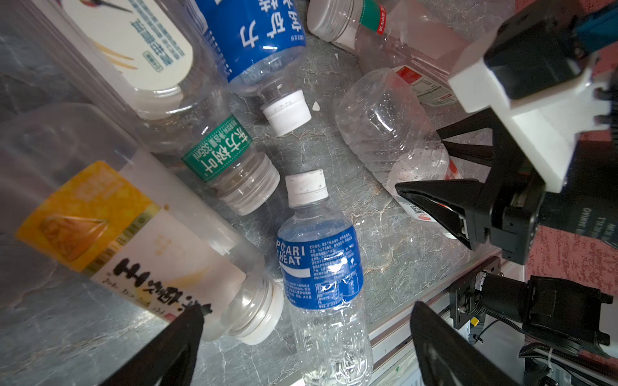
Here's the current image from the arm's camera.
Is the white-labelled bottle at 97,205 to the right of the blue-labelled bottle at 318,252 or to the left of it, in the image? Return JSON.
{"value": "left"}
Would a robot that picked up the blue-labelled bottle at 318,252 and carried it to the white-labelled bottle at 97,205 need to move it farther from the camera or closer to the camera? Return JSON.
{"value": "closer"}
